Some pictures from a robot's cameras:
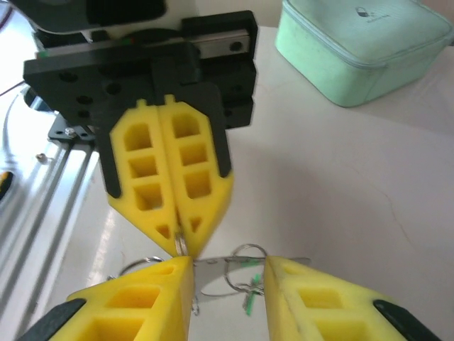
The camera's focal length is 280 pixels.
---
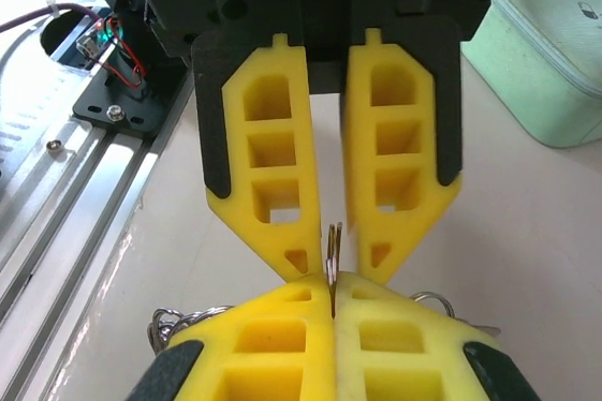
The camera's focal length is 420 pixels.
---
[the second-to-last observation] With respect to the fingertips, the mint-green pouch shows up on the right side of the frame.
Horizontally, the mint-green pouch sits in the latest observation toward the right.
